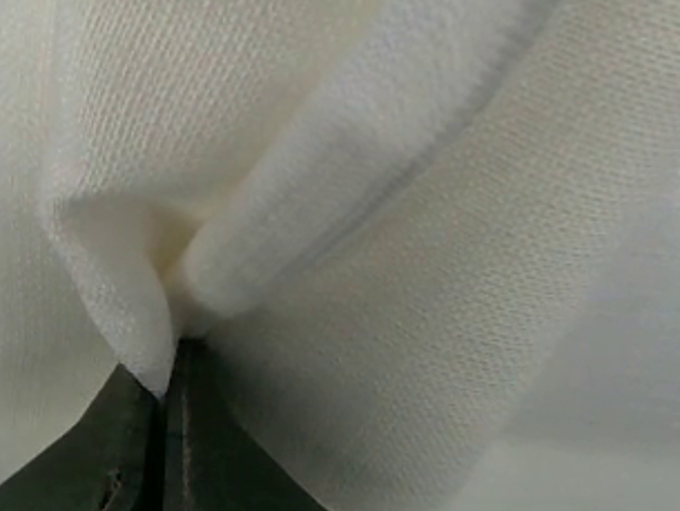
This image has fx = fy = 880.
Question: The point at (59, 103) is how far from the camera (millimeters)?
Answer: 129

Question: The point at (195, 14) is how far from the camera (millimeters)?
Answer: 119

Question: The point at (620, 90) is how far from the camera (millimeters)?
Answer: 119

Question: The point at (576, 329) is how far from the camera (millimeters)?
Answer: 139

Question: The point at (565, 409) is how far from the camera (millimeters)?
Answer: 146

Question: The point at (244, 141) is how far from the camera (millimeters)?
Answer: 127

